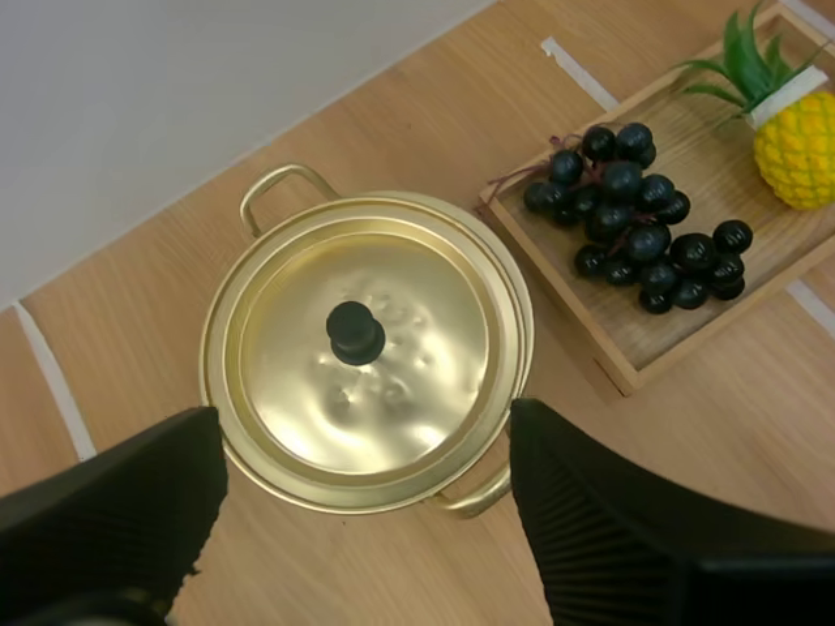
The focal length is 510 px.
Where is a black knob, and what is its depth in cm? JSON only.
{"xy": [354, 331], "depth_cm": 24.2}
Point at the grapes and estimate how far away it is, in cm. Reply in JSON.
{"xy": [638, 214], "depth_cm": 30.1}
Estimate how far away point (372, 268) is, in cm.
28.5
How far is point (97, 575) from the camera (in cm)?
7.4
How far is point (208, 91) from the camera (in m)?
0.33
